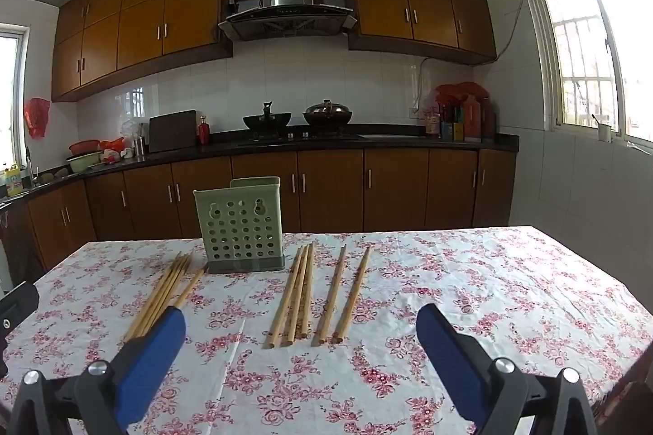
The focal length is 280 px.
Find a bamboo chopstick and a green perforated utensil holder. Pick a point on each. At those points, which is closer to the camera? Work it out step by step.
Bamboo chopstick: at (342, 327), depth: about 30.1 cm
Green perforated utensil holder: at (239, 217), depth: about 40.7 cm
Depths: 30.1 < 40.7
Closer to the camera: bamboo chopstick
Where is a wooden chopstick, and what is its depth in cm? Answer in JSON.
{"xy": [274, 331], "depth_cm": 30.3}
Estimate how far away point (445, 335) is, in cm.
8.5
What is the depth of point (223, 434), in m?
0.18
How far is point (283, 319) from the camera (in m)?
0.33
